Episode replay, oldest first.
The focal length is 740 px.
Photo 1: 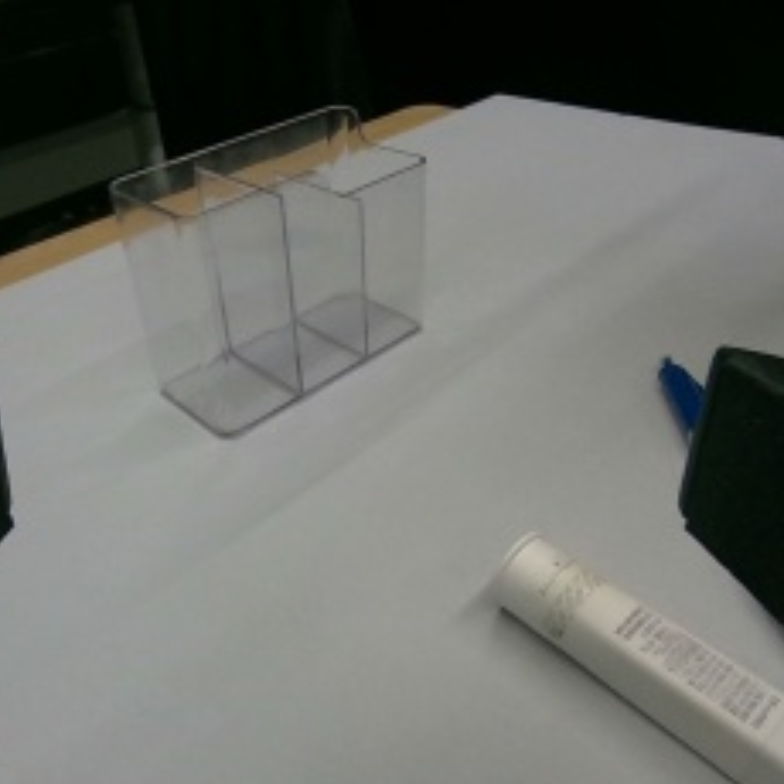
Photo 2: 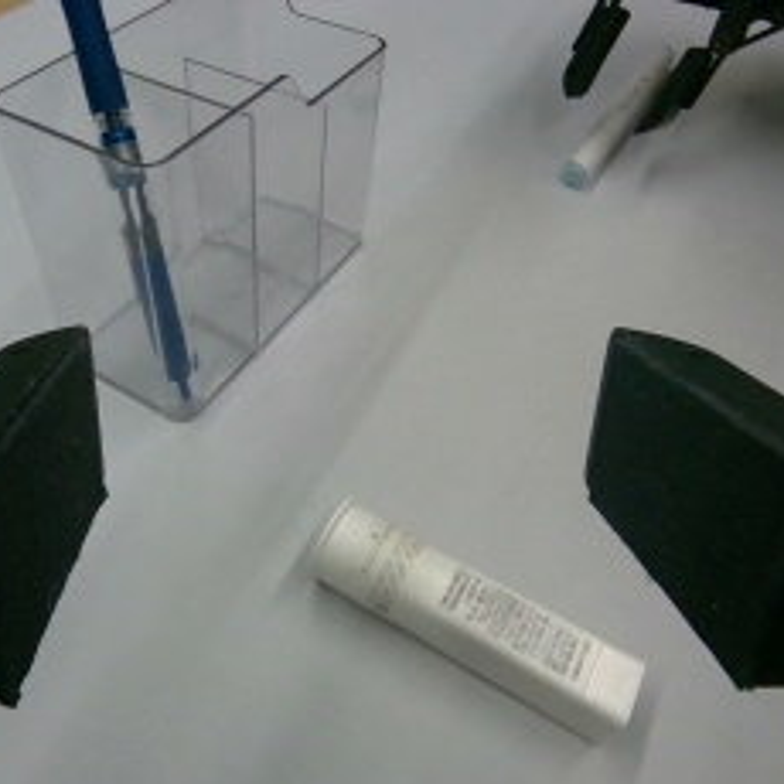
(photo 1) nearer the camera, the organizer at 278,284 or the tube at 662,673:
tube
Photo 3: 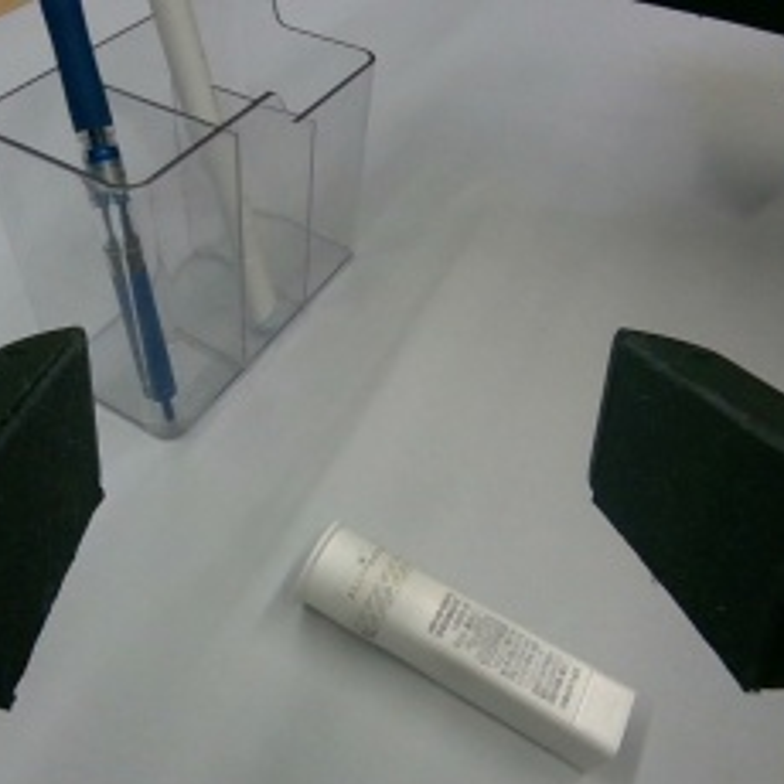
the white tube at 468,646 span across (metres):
0.023
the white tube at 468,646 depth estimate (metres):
0.190
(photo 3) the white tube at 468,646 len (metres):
0.089
